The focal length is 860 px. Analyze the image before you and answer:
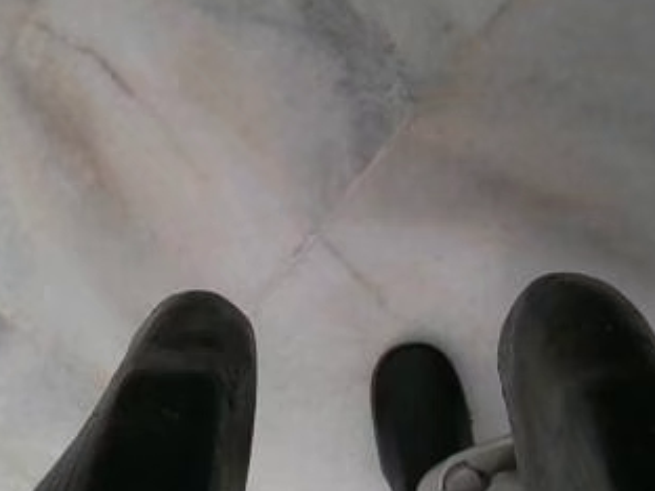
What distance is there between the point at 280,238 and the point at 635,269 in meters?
0.27

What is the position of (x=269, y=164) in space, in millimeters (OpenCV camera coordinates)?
(-43, -60, 653)

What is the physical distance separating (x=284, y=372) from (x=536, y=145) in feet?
0.84

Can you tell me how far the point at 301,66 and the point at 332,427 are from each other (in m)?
0.28

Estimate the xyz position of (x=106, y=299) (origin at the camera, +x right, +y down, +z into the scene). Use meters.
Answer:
(-0.169, 0.042, 0.652)

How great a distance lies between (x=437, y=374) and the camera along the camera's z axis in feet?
2.02

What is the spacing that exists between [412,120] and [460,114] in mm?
36

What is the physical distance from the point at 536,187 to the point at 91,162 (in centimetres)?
33.8

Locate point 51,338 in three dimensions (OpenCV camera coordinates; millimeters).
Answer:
(-212, 73, 652)

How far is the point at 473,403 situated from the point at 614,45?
0.947 ft

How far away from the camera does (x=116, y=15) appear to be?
2.161ft

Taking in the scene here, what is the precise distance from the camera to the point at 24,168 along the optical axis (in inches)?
25.89

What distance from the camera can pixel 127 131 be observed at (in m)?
0.66

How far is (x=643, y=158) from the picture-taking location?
2.105ft

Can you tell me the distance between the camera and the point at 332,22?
655mm

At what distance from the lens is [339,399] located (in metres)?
0.65

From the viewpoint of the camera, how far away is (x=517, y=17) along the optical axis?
650mm

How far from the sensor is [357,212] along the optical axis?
25.57 inches
